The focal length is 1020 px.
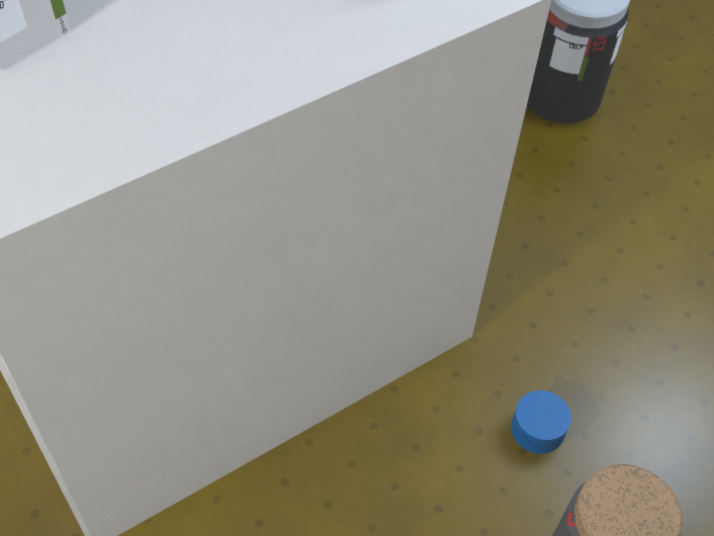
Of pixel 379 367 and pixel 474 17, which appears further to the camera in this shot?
pixel 379 367

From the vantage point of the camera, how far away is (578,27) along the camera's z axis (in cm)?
80.5

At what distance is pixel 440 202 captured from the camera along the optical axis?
0.588 metres

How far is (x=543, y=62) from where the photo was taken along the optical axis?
845 millimetres

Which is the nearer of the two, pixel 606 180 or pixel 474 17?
pixel 474 17

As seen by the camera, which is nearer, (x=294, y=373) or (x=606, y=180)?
(x=294, y=373)

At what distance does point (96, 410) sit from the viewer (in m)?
0.539

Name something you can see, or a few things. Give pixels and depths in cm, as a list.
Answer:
- jar (578,42): 81.1 cm
- cylinder (540,422): 69.8 cm

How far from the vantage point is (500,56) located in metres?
0.514

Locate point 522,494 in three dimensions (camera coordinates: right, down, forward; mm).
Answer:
(112, 153, 690)

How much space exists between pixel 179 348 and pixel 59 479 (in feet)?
0.373

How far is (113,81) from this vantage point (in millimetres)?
459

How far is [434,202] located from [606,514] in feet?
0.658

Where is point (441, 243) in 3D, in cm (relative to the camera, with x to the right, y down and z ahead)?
(5.2, -1.5, 62.5)

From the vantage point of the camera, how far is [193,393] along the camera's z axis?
1.921 ft

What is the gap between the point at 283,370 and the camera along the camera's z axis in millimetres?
628

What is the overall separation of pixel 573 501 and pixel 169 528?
10.36 inches

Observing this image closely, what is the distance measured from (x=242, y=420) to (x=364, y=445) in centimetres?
10.4
